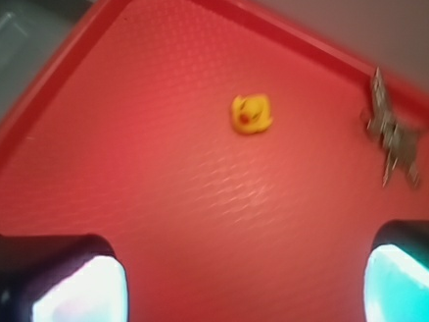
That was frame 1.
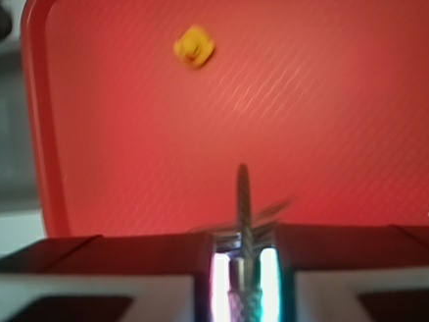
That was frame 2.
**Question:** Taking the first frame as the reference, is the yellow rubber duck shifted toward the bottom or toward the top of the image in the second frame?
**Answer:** toward the top

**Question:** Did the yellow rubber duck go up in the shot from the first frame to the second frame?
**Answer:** yes

